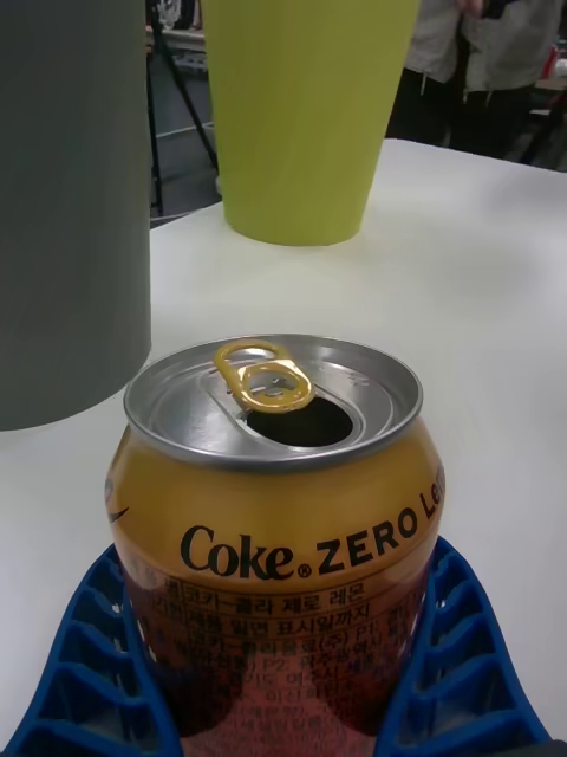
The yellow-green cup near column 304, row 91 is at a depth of 0.385 meters.
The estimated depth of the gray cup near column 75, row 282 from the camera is 0.236 meters.
